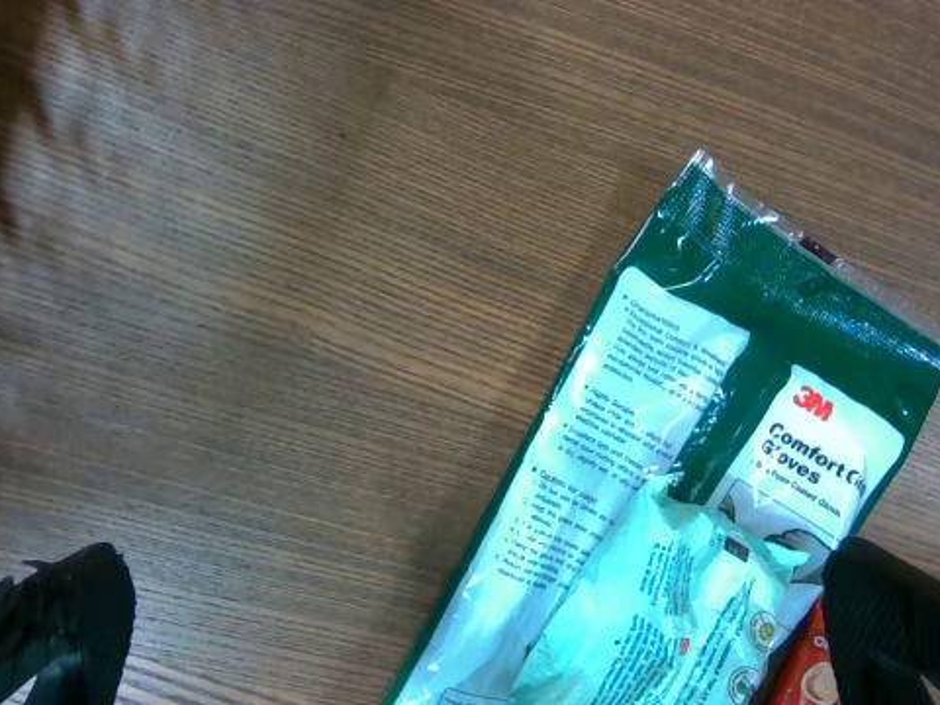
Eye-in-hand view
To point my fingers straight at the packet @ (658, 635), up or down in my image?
down

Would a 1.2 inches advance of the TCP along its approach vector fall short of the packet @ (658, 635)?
yes

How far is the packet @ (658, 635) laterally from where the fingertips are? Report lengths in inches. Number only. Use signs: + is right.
2.1

